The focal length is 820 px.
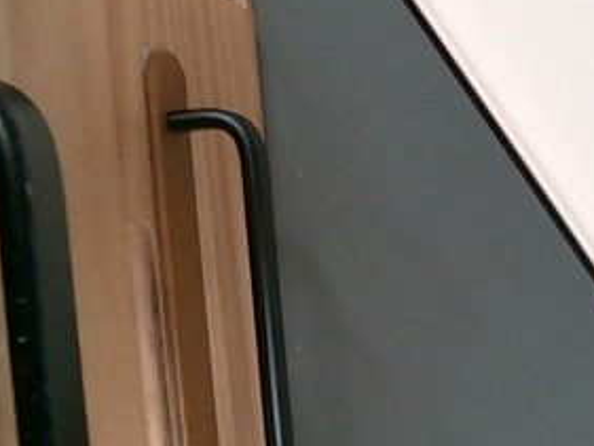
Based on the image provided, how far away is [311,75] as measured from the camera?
1.326 ft

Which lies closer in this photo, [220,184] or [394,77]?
[220,184]

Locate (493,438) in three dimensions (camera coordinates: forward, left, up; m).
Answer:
(0.396, -0.096, -0.105)

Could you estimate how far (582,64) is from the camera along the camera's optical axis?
37.2 centimetres

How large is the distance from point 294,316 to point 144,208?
6.60 inches

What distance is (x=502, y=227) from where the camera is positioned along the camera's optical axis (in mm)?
388

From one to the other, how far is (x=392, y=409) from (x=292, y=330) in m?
0.06

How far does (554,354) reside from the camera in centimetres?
38.6

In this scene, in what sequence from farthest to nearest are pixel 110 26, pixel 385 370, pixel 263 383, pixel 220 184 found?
pixel 385 370
pixel 220 184
pixel 263 383
pixel 110 26

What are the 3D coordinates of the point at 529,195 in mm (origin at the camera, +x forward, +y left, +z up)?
(384, -111, 13)

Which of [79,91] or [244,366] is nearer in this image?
[79,91]

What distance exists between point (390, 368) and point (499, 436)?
0.06m

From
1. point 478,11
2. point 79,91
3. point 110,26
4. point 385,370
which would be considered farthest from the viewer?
point 385,370

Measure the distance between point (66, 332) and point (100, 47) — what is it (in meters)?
0.12

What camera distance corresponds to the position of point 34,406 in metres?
0.14

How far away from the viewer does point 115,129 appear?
0.25 metres

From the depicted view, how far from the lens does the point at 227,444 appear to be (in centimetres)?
30.9

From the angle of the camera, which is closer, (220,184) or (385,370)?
(220,184)

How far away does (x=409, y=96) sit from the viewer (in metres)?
0.39

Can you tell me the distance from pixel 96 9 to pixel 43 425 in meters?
0.14

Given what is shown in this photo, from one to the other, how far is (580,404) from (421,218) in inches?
4.60

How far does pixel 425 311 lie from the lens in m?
0.40

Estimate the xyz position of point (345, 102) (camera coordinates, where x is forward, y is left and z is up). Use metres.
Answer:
(0.401, -0.024, 0.060)
